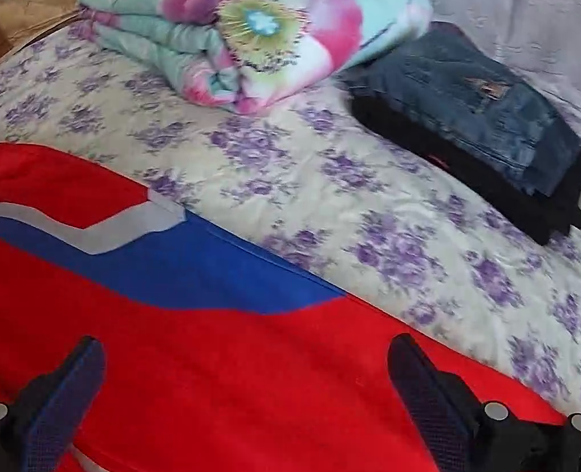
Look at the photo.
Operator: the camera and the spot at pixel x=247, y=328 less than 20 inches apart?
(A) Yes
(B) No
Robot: A
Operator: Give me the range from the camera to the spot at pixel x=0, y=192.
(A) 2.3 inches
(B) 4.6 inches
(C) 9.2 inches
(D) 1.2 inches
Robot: C
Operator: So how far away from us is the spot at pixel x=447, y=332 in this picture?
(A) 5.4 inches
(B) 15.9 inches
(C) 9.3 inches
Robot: C
